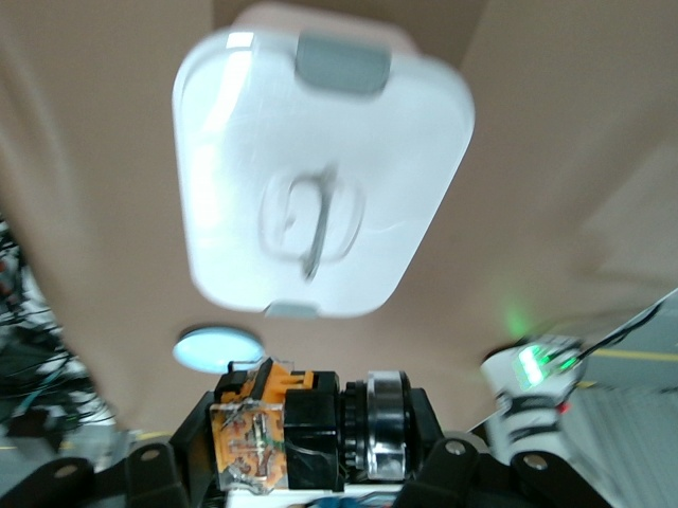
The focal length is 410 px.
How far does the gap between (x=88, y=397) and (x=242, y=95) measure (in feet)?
3.517

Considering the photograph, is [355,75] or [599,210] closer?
[355,75]

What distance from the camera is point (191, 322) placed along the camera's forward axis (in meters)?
0.818

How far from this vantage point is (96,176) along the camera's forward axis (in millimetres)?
530

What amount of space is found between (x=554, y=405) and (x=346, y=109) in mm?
841

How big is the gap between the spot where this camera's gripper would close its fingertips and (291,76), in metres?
0.226

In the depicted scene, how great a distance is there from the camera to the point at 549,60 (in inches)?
17.56

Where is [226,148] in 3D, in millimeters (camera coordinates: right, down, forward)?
(-93, -87, 331)

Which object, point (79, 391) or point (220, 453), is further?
point (79, 391)

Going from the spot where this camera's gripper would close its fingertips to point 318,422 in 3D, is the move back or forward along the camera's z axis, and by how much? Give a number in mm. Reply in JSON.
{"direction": "back", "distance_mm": 37}

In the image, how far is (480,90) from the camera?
1.540 feet

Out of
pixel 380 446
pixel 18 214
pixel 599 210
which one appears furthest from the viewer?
pixel 599 210

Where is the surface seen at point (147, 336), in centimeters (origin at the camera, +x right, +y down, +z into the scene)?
(-40.3, 16.8, 85.0)

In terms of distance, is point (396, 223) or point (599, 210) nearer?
point (396, 223)

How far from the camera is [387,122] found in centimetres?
32.1

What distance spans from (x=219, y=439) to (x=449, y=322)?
30.94 inches

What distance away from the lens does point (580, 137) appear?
1.715 ft

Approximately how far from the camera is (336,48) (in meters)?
0.280

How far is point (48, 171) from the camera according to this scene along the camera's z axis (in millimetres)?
522

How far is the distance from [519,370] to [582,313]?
0.601 ft

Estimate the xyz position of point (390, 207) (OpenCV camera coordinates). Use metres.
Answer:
(0.047, -0.046, 0.393)

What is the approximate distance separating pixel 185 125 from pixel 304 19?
156 millimetres

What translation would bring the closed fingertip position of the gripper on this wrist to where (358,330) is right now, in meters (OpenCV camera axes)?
(0.047, 0.099, 0.707)

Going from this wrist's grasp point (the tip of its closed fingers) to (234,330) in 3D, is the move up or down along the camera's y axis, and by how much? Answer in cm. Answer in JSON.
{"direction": "down", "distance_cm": 9.6}

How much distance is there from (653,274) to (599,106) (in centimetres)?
45.6

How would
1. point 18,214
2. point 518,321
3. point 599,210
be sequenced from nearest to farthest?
point 18,214 → point 599,210 → point 518,321

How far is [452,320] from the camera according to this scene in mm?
859
